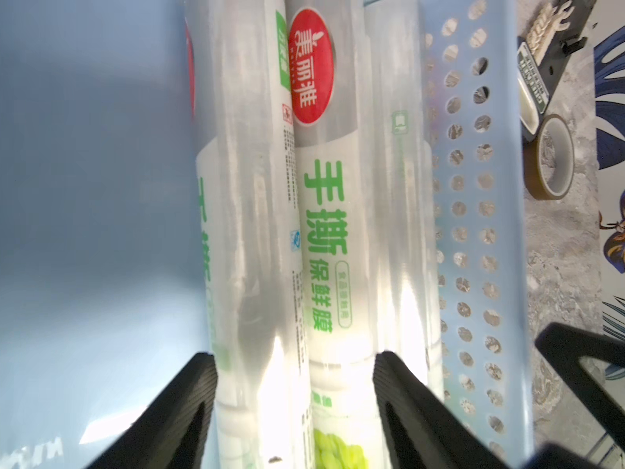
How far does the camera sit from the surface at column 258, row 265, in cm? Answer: I'd estimate 10.2 cm.
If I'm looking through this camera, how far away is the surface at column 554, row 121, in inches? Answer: Approximately 11.3 in.
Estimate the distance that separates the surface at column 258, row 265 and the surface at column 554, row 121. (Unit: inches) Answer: Around 13.9 in.
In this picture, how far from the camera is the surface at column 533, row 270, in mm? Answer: 308 mm, roughly.
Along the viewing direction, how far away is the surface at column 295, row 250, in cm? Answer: Estimated at 11.3 cm.
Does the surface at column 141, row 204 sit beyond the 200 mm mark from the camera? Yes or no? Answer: no
